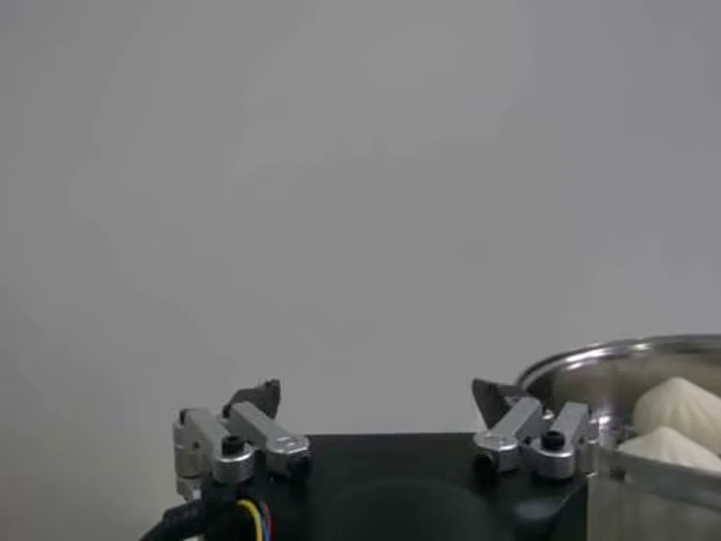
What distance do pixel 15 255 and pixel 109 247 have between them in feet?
0.424

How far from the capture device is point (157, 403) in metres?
0.647

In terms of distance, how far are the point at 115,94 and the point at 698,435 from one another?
73.1cm

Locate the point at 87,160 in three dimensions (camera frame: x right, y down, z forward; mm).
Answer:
(-361, -144, 627)

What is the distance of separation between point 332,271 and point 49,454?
1.533ft

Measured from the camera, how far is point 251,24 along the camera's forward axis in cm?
61.7

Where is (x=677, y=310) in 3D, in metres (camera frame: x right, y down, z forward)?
(0.424, 0.054, 0.647)

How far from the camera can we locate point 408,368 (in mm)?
648

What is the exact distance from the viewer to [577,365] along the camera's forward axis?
0.451 m

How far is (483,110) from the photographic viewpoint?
62.6cm

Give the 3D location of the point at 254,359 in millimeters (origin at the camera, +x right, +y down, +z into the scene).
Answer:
(-142, 119, 645)

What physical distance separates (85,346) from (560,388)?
0.589m

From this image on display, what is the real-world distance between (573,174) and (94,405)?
0.711 meters

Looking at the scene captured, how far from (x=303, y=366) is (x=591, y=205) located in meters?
0.435

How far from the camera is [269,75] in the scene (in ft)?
2.040

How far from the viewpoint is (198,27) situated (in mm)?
617

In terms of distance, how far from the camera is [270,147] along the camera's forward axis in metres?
0.627

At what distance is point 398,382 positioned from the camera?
2.131 feet
